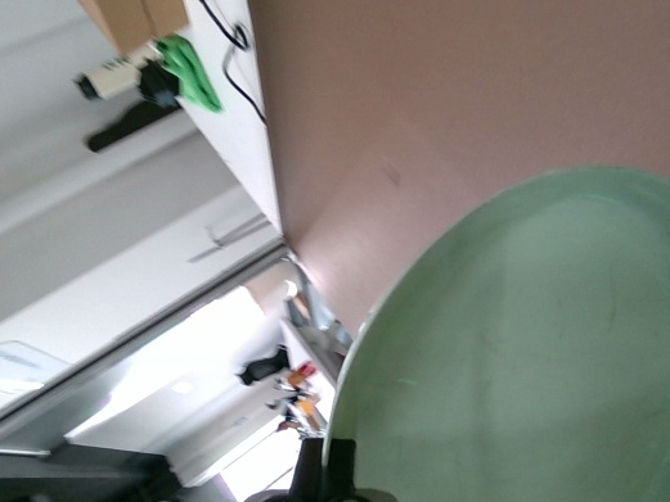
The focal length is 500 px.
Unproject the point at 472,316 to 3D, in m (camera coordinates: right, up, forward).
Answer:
(0.047, -0.022, 0.167)

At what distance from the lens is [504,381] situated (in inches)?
6.99

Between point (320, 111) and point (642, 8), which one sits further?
point (320, 111)

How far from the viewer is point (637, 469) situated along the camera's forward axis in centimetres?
19.6

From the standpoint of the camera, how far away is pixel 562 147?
1.034 feet

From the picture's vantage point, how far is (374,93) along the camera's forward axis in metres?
0.48

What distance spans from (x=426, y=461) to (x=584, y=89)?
0.23 metres

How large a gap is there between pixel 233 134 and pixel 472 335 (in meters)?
1.01

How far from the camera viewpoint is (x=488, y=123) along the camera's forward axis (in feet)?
1.20

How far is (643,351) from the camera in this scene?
7.34 inches

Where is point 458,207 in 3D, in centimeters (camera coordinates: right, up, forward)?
(11.5, 4.0, 46.3)

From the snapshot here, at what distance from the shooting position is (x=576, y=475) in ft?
0.63

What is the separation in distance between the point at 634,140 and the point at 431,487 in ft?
0.71

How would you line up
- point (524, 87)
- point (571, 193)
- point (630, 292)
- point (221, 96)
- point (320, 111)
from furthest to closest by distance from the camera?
1. point (221, 96)
2. point (320, 111)
3. point (524, 87)
4. point (630, 292)
5. point (571, 193)

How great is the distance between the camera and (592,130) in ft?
0.95

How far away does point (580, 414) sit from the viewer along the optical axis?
0.19m

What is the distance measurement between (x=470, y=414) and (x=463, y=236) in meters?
0.07

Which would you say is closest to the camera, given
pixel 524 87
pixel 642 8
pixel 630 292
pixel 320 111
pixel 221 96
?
pixel 630 292

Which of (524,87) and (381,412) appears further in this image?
(524,87)

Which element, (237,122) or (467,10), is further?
(237,122)

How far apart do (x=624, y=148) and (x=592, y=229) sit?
0.463ft

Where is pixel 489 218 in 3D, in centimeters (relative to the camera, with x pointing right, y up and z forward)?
(4.8, 1.0, 15.3)

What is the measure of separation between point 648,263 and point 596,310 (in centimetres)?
2.5
